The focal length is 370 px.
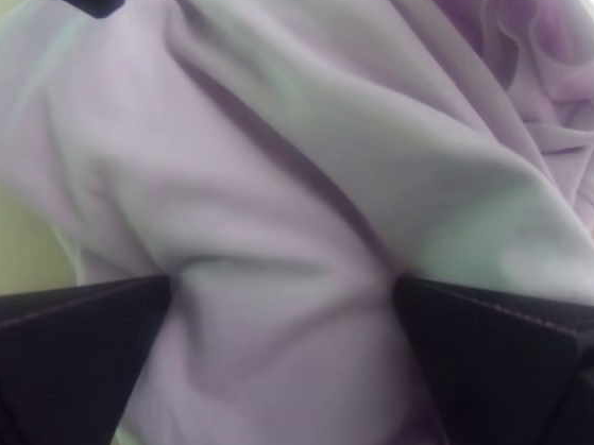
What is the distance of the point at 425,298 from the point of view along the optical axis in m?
0.083

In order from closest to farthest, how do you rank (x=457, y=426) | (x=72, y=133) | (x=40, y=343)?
(x=40, y=343)
(x=457, y=426)
(x=72, y=133)

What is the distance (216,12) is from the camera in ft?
0.298

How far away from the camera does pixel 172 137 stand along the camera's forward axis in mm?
88

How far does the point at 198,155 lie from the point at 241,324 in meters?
0.043

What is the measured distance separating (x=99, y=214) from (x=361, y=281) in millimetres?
74

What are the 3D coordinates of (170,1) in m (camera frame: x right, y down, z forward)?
(-0.041, -0.071, 0.098)

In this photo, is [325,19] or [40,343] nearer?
[40,343]

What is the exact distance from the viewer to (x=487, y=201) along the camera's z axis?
7.8 cm

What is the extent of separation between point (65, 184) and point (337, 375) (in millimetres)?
95

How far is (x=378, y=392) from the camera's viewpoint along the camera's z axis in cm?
8.9

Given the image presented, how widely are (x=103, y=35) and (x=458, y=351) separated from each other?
132 millimetres

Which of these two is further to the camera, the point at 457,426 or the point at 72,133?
the point at 72,133

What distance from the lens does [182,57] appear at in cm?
9.3

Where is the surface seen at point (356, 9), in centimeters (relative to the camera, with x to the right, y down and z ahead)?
(1.6, -5.5, 8.3)

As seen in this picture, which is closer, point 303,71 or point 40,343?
point 40,343

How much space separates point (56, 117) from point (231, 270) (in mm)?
75

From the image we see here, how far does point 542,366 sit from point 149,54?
121 millimetres

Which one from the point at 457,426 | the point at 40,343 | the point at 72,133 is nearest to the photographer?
the point at 40,343

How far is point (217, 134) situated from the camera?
0.295 ft

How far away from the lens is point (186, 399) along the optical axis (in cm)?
8.7

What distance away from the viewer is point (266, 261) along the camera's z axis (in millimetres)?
88

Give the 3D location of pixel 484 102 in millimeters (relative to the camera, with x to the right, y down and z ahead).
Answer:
(53, -33, 89)
